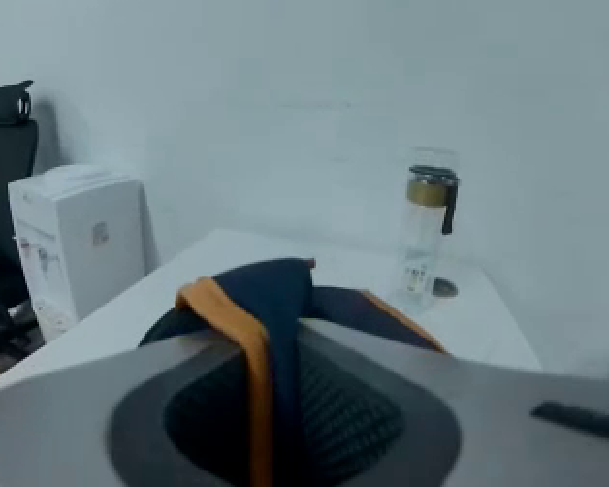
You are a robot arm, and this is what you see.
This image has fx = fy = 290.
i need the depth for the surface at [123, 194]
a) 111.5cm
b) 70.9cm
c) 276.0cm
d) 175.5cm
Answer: b
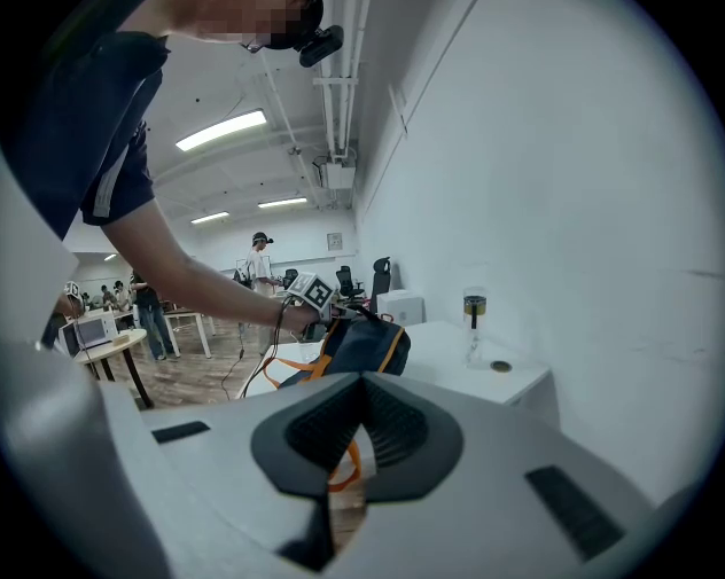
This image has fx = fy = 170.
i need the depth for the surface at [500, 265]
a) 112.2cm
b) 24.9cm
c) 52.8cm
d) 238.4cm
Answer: c
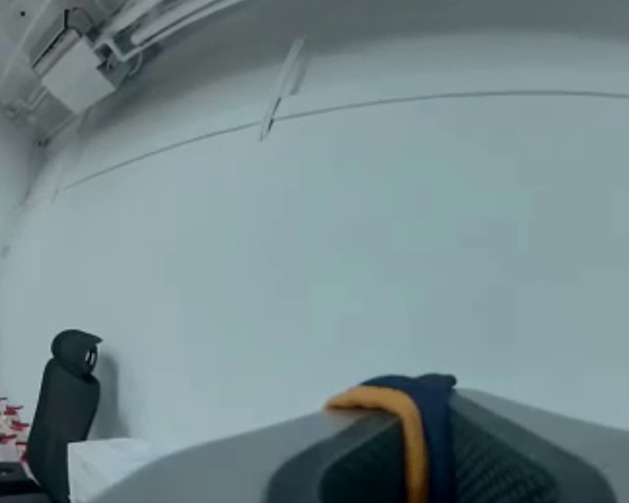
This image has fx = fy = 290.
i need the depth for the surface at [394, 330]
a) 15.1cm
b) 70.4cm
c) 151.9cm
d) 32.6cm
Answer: b
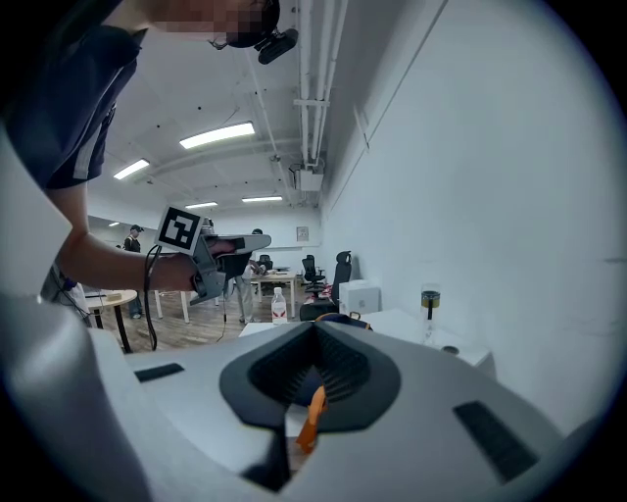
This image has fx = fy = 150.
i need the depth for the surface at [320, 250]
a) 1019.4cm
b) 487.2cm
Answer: b
